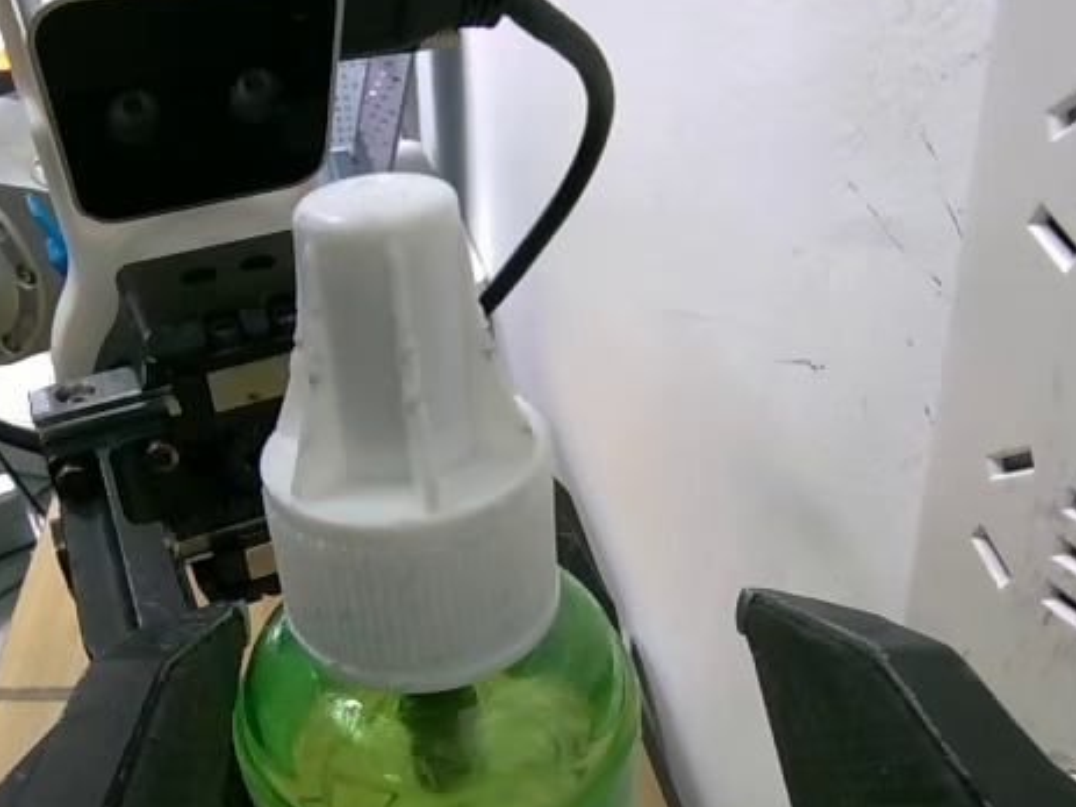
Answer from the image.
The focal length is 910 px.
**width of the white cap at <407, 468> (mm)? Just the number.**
26

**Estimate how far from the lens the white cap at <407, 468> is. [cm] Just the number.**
8.1

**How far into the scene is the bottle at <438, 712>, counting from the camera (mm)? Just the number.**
95

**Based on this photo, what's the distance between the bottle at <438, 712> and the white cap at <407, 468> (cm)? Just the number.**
2.8

